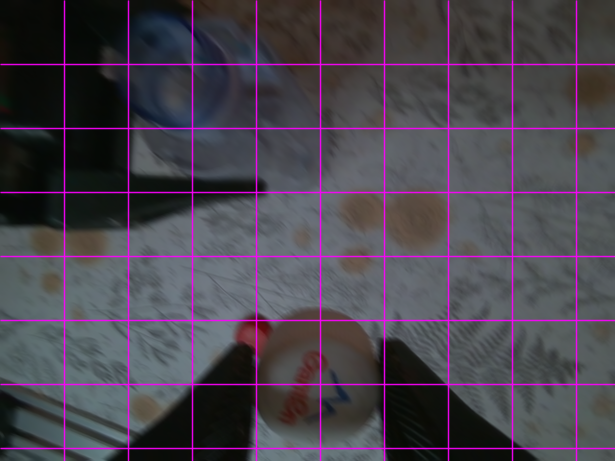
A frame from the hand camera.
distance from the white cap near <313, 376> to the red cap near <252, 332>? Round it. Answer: The white cap near <313, 376> and the red cap near <252, 332> are 9 inches apart.
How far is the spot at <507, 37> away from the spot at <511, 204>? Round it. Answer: In the real scene, the spot at <507, 37> and the spot at <511, 204> are separated by 4 inches, point to point.
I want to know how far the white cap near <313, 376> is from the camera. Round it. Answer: Along the camera's viewing axis, the white cap near <313, 376> is 3 inches out.
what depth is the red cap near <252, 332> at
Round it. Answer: The distance between the lens and the red cap near <252, 332> is 12 inches.
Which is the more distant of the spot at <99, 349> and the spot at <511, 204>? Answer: Of the spot at <99, 349> and the spot at <511, 204>, the more remote from the camera is the spot at <99, 349>.
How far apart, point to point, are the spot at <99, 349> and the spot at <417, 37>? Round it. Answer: The spot at <99, 349> and the spot at <417, 37> are 15 inches apart.
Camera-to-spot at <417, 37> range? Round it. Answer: Looking through the camera, the spot at <417, 37> is about 10 inches away.
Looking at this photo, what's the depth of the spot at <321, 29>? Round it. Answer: From where the picture was taken, the spot at <321, 29> is about 11 inches away.
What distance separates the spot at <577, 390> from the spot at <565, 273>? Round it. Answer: The estimated distance from the spot at <565, 273> to the spot at <577, 390> is 4 inches.
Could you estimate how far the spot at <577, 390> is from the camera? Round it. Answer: The spot at <577, 390> is at a depth of 11 inches.
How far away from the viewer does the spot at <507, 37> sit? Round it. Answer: In this image, the depth of the spot at <507, 37> is roughly 10 inches.
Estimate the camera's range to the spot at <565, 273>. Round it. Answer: Along the camera's viewing axis, the spot at <565, 273> is 10 inches out.
